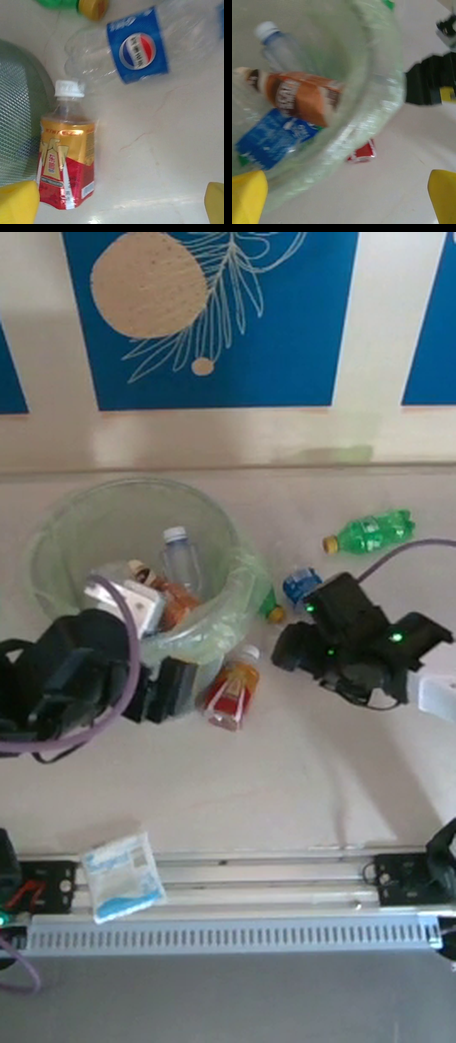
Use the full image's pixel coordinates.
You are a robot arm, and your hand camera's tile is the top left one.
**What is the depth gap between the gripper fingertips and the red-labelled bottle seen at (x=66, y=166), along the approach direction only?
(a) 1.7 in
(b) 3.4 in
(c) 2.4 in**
b

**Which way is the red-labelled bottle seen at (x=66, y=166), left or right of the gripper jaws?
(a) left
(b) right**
a

